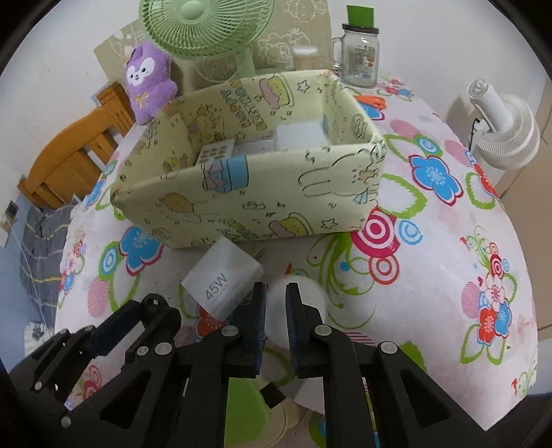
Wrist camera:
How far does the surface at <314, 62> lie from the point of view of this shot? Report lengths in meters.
around 0.338 meters
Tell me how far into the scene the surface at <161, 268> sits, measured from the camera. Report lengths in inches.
around 7.9 inches
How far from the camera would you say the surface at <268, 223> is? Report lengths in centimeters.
around 16.2 centimeters
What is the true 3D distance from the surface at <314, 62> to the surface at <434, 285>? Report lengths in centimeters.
around 46.4 centimeters
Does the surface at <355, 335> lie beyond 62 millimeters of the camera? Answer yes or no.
yes
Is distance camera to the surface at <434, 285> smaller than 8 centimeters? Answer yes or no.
no
